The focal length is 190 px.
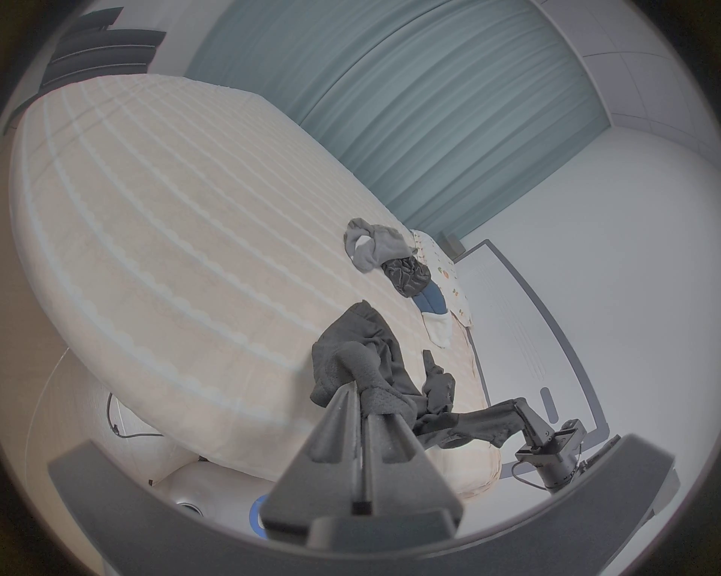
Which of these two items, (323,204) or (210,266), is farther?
(323,204)

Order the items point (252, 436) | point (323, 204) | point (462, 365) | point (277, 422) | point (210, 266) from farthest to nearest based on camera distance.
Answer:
point (462, 365), point (323, 204), point (210, 266), point (277, 422), point (252, 436)

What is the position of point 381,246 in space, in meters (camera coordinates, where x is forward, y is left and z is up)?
(0.549, -0.063, 0.120)

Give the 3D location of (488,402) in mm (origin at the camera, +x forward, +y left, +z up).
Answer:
(691, -573, -514)

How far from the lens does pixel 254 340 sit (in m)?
0.237

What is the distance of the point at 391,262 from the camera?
0.642 metres

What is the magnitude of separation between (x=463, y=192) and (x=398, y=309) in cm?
145.0

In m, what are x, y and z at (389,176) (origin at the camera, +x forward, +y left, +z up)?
(1.436, -0.244, 0.899)

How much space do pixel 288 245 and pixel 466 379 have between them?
0.811 metres

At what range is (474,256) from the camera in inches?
53.83

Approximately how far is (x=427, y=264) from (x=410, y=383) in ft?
2.497

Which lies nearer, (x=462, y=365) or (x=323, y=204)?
(x=323, y=204)

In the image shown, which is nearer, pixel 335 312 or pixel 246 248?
pixel 246 248

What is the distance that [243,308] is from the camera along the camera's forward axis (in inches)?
9.74

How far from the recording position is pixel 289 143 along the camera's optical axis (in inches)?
28.00

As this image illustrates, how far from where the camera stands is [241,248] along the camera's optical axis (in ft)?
0.957

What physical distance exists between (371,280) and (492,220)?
1.605 m

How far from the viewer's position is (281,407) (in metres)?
0.214

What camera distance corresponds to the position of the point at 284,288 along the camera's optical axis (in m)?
0.320

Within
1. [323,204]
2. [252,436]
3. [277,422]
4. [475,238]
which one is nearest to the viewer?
[252,436]

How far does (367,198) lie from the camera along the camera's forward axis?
1.099 meters

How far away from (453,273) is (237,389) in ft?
4.490

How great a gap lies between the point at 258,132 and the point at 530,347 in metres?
1.455
